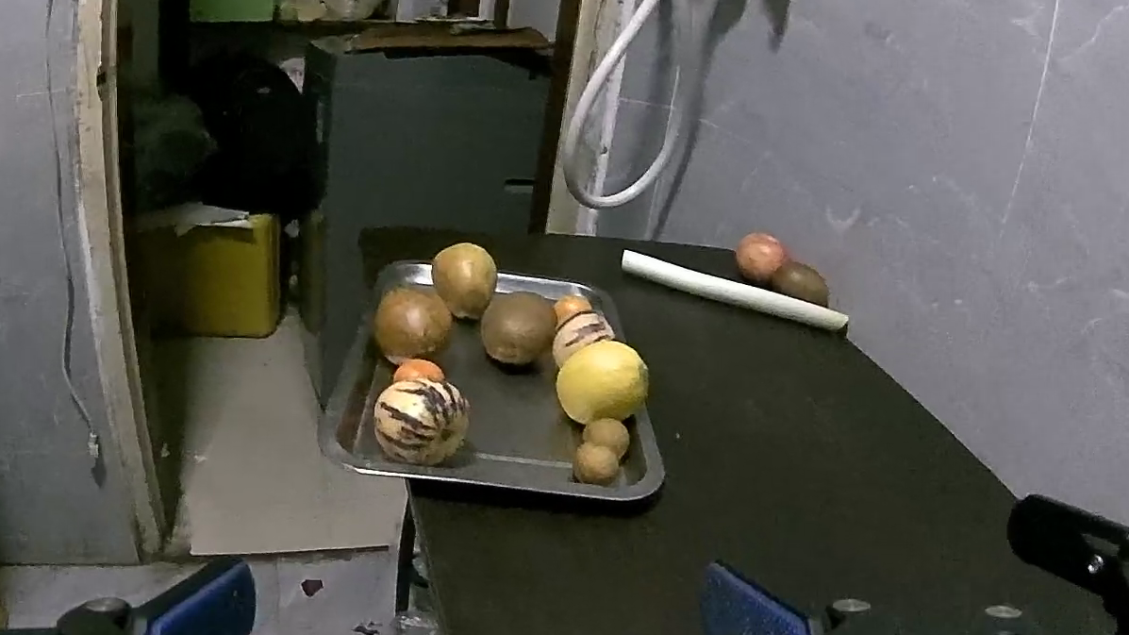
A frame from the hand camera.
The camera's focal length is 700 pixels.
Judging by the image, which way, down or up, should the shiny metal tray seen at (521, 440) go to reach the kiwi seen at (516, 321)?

Up.

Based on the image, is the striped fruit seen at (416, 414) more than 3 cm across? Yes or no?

Yes.

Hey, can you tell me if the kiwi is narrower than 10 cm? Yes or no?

Yes.

